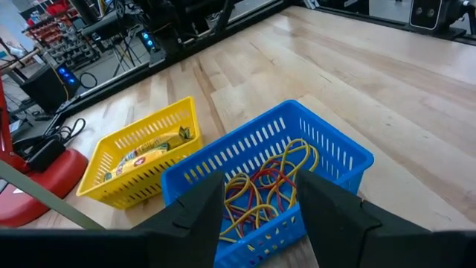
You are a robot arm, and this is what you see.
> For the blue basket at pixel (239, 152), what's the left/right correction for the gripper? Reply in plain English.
12 millimeters left, approximately.
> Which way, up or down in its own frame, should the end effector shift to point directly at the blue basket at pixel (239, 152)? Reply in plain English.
Shift down.
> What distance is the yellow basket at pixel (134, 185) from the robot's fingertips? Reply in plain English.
About 221 millimeters straight-line.
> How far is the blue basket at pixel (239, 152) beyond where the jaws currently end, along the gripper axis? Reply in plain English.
Looks like 137 millimeters.
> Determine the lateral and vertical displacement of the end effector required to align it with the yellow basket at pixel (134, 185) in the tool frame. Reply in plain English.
You'd move 134 millimeters left and 95 millimeters down.
